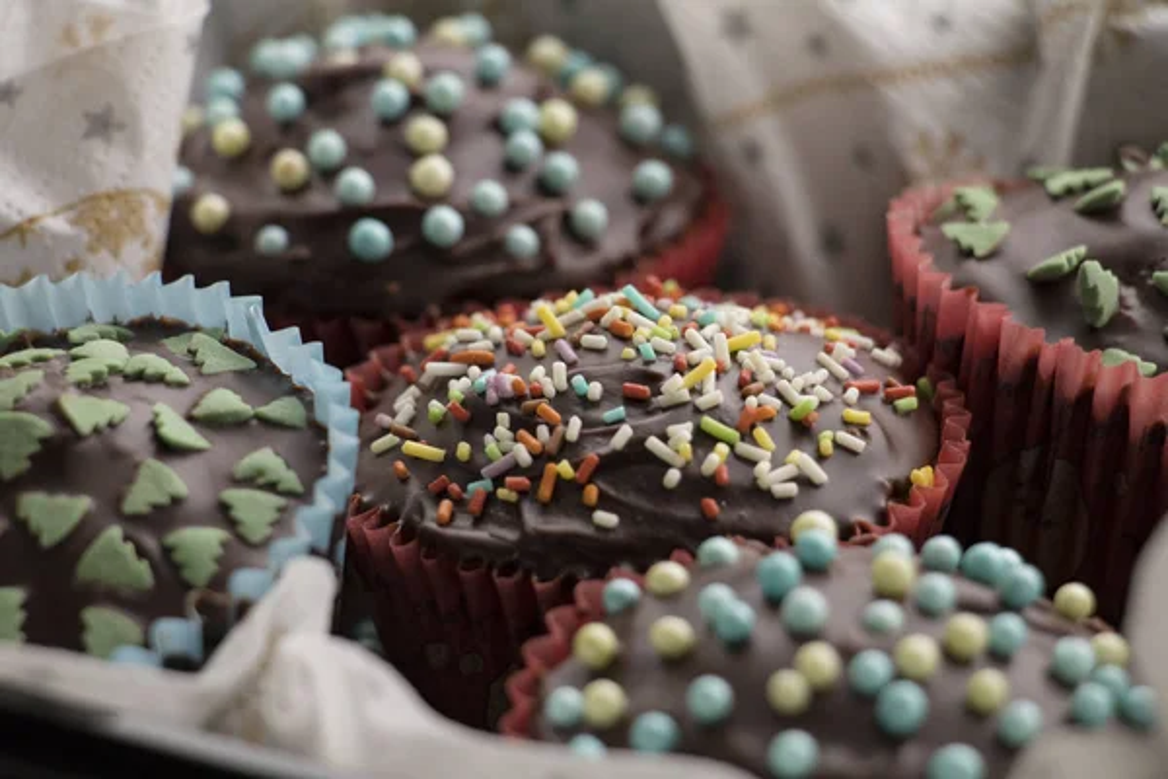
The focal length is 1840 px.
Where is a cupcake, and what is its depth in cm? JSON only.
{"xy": [618, 460], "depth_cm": 19.7}
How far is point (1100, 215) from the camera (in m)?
0.223
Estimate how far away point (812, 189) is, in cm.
27.2
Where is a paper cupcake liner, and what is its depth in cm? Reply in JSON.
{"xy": [505, 600], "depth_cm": 19.8}
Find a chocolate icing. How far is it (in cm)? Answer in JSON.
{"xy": [637, 470], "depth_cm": 19.7}
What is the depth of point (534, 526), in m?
0.196
